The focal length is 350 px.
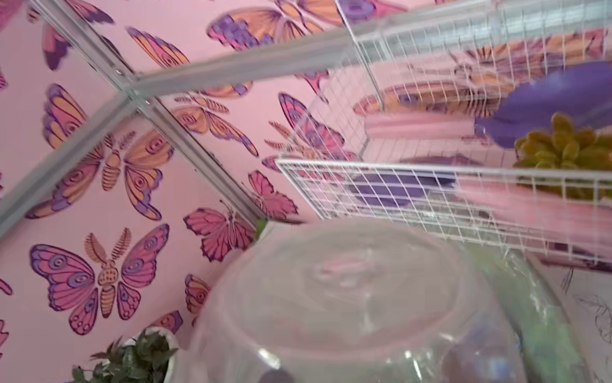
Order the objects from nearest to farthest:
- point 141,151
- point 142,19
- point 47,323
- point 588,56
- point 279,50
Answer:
point 588,56 < point 279,50 < point 142,19 < point 47,323 < point 141,151

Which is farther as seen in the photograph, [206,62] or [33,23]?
[33,23]

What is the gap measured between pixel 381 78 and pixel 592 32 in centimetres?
21.2

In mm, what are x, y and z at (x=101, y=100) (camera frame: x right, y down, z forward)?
(-351, -153, 684)

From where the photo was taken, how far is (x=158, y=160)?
0.764 m

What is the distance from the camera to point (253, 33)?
0.457 metres

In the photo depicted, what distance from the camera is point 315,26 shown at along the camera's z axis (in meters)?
0.397

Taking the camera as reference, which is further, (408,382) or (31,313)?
(31,313)

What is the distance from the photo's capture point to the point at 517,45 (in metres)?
0.287

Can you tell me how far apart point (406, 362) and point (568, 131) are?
190mm

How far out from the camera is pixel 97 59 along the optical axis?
0.657 m

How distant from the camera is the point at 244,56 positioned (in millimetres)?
450

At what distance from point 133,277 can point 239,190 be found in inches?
10.20

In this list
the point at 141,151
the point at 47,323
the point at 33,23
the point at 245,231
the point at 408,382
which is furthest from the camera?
the point at 245,231

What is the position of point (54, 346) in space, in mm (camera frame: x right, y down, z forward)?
(-401, 233, 674)

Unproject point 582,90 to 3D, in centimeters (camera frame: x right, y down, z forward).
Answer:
(20.2, -6.9, 22.3)

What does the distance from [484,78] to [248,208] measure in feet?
2.196

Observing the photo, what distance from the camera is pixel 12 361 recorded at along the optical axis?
2.095 ft

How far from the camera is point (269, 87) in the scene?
527mm

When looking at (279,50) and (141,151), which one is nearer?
(279,50)

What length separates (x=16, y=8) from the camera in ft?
1.955

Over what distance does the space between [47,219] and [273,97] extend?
411 mm

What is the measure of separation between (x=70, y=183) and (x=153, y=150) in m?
0.141
